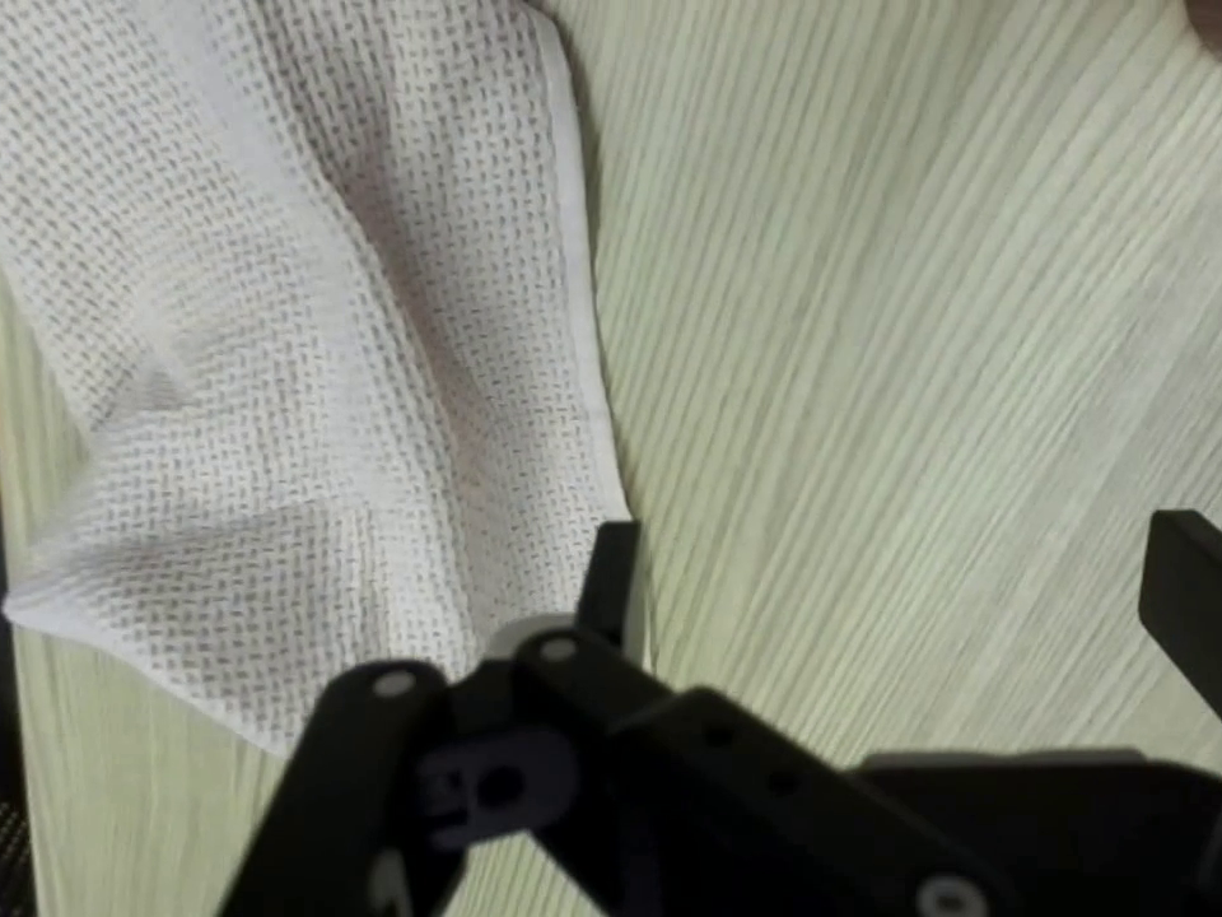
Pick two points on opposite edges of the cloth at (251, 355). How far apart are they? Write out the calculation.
Physical span: about 17.2 cm
Opposite edges: (56, 380), (590, 312)
Span in pixels = sqrt((590 - 56)^2 + (380 - 312)^2) = 538 px
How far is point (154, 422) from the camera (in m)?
0.27
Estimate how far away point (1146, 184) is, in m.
0.25
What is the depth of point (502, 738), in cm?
10.5
